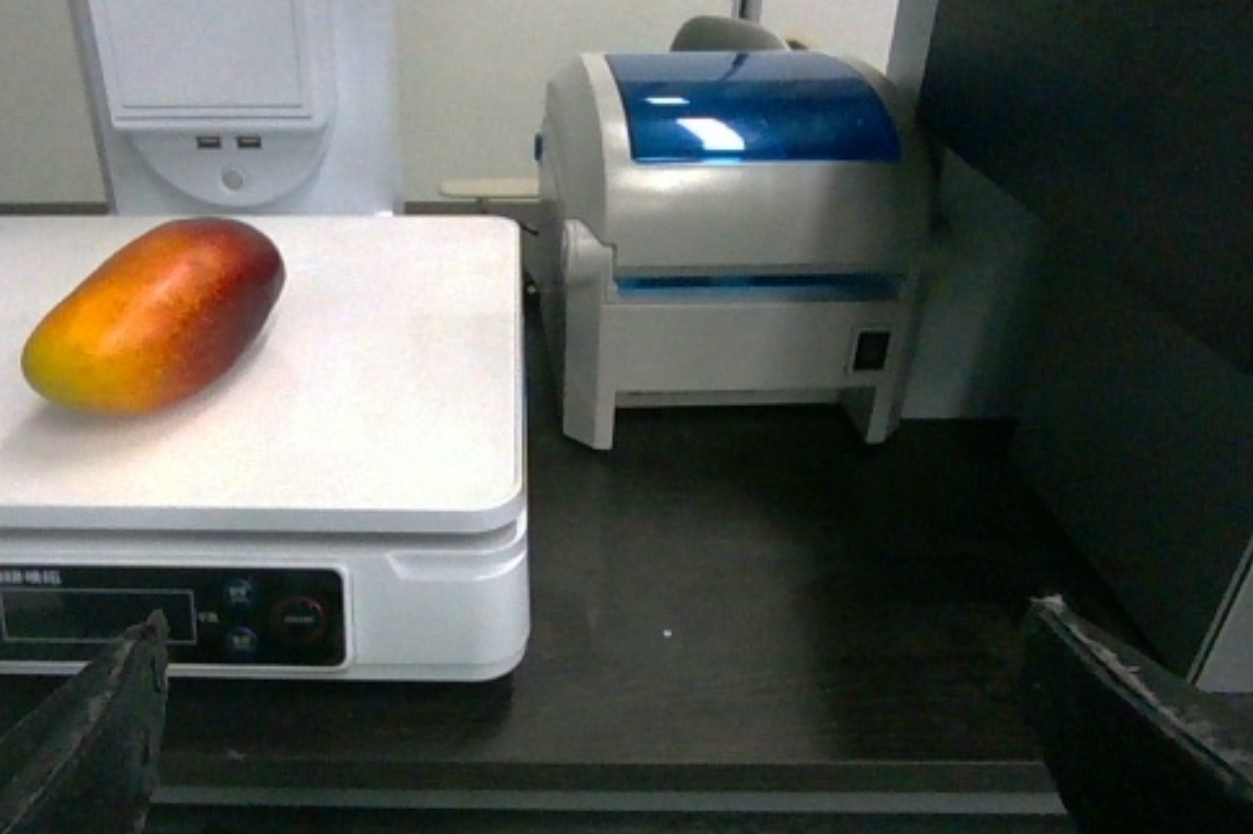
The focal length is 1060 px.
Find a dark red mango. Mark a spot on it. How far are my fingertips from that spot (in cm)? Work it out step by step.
Where the fingertips would meet: at (577, 658), depth ≈ 10.1 cm
Dark red mango: at (158, 316), depth ≈ 37.3 cm
Forward = object depth - fingertip depth = 37.3 - 10.1 = 27.2 cm
Right of the fingertips ≈ -12.4 cm
Down from the fingertips ≈ -6.0 cm
Distance = √(forward² + right² + down²) = √(27.2² + (-12.4)² + (-6.0)²) = 30.5 cm
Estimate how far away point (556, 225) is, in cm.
54.4
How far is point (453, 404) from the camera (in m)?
0.406
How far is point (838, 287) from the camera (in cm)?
50.4
